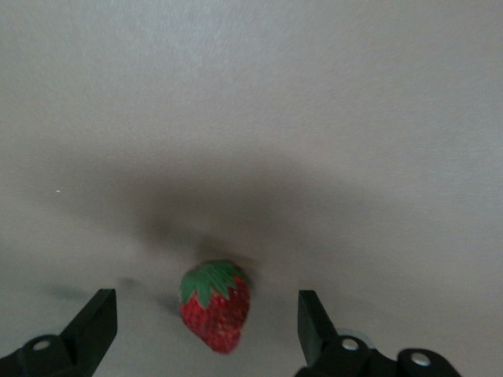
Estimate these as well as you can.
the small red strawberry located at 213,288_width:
3 cm
